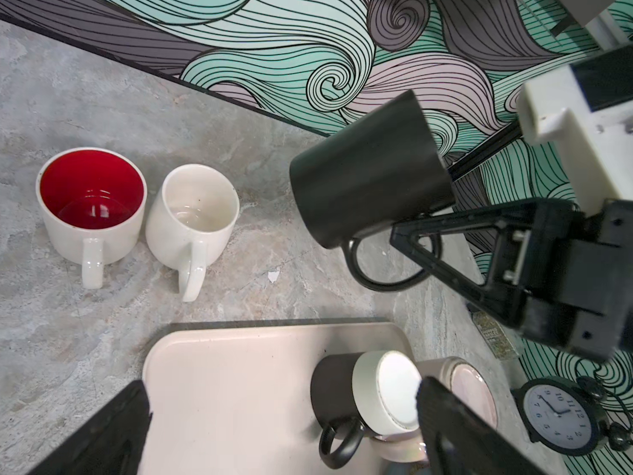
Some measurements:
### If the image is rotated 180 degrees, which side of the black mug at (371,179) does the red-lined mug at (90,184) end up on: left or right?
right

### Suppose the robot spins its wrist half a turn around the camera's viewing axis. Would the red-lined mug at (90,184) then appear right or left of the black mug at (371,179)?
right

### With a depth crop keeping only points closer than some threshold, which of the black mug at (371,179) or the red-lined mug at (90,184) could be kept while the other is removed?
the black mug

